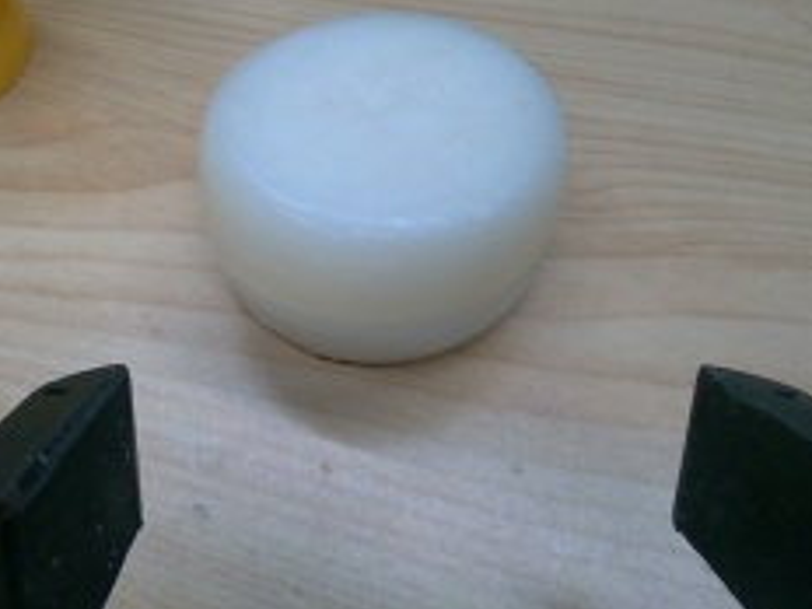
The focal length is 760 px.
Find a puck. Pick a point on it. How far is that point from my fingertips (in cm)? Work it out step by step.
Where the fingertips would meet: pixel (405, 429), depth ≈ 11.2 cm
Puck: pixel (386, 176), depth ≈ 12.3 cm
Ahead = object depth - fingertip depth = 12.3 - 11.2 = 1.1 cm
Right of the fingertips ≈ -0.2 cm
Down from the fingertips ≈ -4.0 cm
Straight-line distance = √(ahead² + right² + down²) = √(1.1² + (-0.2)² + (-4.0)²) = 4.2 cm
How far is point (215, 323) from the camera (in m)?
0.15
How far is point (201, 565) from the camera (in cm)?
12.7
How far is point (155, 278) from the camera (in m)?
0.16
